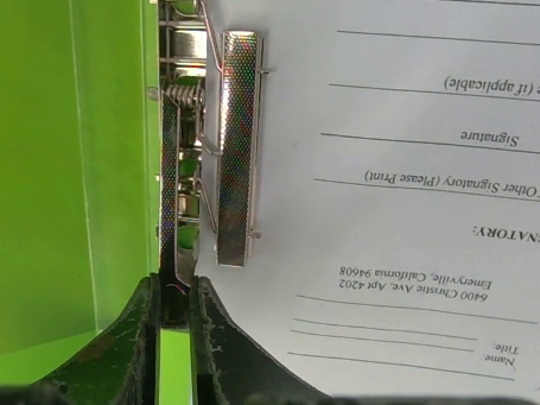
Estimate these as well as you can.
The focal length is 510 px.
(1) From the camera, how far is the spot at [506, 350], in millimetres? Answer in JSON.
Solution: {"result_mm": 173}
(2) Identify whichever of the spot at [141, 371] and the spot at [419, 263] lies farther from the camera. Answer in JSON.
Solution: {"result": "spot at [419, 263]"}
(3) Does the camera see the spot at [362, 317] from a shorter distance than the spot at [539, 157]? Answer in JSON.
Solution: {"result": false}
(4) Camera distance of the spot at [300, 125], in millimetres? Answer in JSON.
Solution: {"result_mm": 142}
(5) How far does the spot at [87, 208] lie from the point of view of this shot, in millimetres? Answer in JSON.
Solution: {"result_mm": 158}
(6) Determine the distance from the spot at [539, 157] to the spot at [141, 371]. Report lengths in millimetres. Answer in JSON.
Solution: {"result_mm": 119}
